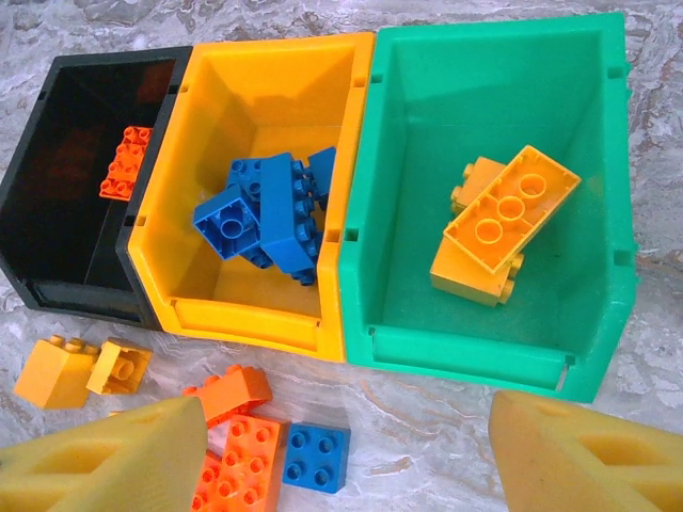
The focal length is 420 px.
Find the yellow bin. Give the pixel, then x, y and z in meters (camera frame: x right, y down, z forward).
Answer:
(251, 320), at (-0.052, 0.036, 0.237)

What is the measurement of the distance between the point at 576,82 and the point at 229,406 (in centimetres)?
25.8

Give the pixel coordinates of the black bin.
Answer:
(64, 283)

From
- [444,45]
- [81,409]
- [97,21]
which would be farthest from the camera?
[97,21]

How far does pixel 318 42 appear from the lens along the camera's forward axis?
240 millimetres

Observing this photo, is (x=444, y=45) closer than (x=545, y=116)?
Yes

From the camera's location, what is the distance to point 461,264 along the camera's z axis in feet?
0.73

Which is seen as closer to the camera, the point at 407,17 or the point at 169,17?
the point at 407,17

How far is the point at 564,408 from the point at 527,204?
0.479ft

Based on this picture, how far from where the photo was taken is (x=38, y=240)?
293mm

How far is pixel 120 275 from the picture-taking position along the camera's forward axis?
1.056 ft

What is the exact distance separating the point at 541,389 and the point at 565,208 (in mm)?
103

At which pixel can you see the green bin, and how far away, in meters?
[470,358], 0.203 meters

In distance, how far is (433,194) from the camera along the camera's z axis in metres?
0.27

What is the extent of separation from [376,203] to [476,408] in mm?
128

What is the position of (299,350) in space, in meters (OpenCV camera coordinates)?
(-0.024, 0.053, 0.234)

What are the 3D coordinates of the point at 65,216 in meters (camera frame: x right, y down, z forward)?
(-0.209, -0.031, 0.311)

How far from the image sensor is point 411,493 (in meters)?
0.23

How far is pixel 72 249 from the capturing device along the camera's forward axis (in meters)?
0.32

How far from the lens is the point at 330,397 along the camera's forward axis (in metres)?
0.26
